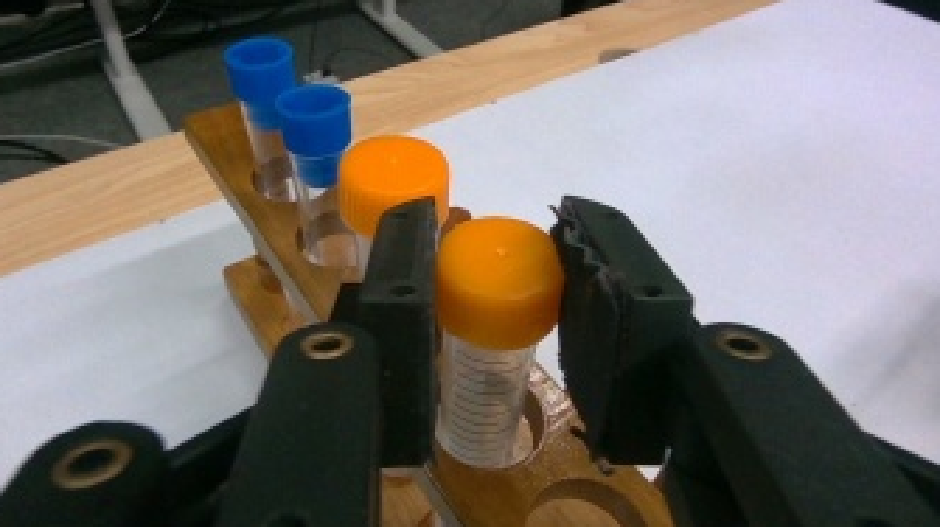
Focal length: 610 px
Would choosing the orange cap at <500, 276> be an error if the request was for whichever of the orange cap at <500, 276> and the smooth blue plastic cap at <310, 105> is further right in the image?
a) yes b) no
b
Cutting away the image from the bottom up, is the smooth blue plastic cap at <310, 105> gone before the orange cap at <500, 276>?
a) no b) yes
a
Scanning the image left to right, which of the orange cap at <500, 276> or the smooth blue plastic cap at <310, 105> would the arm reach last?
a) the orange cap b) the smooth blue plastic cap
a
